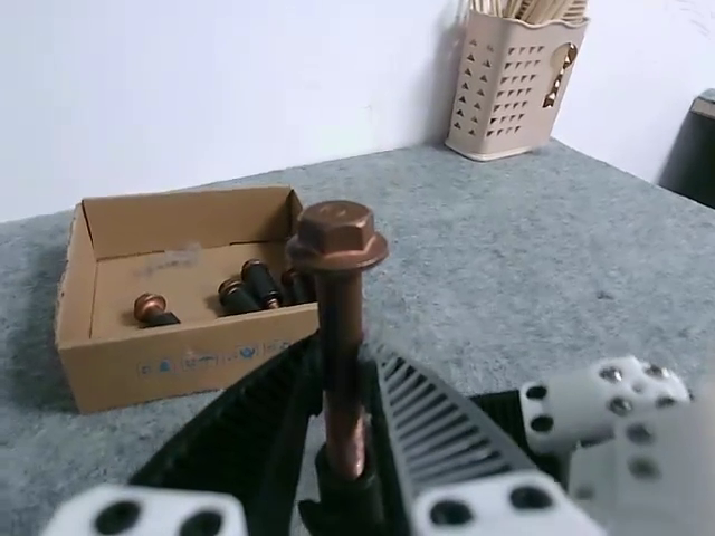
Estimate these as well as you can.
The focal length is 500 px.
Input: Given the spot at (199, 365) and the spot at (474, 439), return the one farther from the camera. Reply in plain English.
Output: The spot at (199, 365) is more distant.
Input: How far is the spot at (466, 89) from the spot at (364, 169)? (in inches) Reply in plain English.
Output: That's roughly 6.9 inches.
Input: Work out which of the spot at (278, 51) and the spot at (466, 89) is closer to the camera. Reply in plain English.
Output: The nearer one is the spot at (278, 51).
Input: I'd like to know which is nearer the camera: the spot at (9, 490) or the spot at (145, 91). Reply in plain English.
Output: The spot at (9, 490), I think.
